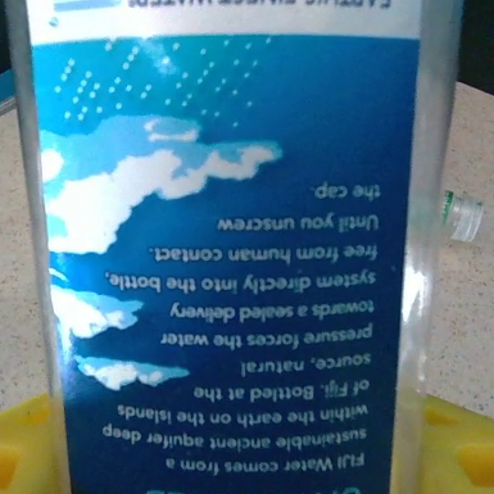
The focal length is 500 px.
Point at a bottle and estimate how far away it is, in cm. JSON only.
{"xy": [231, 82], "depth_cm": 5.3}
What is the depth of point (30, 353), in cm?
42.2
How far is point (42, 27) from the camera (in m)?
0.056
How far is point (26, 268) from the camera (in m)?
0.478
